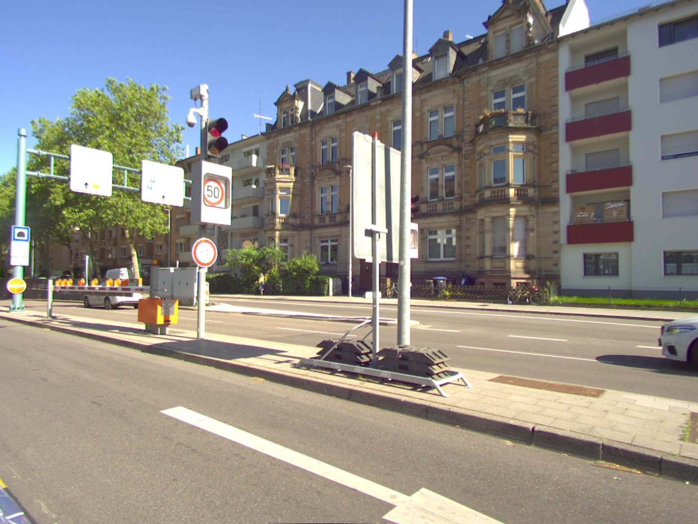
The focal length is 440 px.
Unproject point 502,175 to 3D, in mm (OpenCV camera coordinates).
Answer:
(9127, -5028, 26485)

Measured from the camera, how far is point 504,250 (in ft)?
81.5

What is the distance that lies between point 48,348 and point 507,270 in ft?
71.0

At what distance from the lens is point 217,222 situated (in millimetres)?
44488

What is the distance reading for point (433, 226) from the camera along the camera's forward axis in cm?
2937

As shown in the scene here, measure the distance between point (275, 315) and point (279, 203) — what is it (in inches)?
733

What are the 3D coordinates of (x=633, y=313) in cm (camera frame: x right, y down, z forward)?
(1150, 202, 1837)

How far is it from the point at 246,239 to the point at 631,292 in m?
30.9

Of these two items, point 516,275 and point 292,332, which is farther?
point 516,275

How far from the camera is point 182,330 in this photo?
1276cm

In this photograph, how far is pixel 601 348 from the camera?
10317 millimetres

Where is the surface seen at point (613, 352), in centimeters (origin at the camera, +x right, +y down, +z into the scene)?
(559, 186, 960)

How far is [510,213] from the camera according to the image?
961 inches

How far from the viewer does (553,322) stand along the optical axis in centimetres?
1613

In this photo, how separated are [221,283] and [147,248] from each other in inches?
865

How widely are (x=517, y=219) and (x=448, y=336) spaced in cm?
1463

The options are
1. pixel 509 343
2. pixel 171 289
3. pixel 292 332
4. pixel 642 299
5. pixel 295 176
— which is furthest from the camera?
pixel 295 176

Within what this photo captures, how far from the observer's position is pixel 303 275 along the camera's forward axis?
31.8m

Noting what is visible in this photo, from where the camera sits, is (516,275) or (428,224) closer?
(516,275)

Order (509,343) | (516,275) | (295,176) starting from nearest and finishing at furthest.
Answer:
(509,343) → (516,275) → (295,176)

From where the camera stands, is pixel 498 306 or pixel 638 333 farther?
pixel 498 306

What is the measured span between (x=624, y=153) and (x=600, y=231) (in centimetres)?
446

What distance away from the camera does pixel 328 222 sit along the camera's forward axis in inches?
1388
